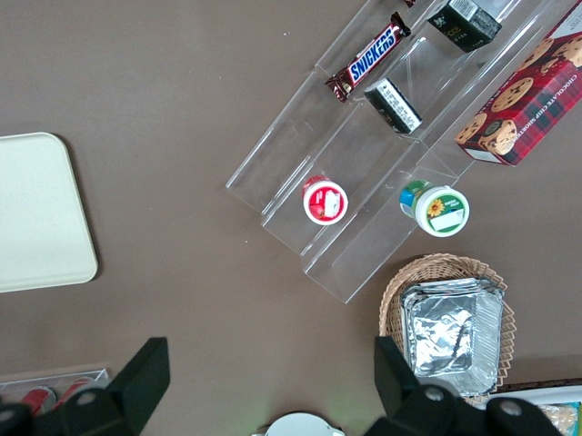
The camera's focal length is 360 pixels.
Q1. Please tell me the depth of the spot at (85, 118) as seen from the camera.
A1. The depth of the spot at (85, 118) is 56.1cm.

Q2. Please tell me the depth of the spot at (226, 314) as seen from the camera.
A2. The depth of the spot at (226, 314) is 65.5cm.

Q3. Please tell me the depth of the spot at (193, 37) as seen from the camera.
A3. The depth of the spot at (193, 37) is 53.9cm.

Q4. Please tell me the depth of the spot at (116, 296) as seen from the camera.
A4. The depth of the spot at (116, 296) is 63.9cm.

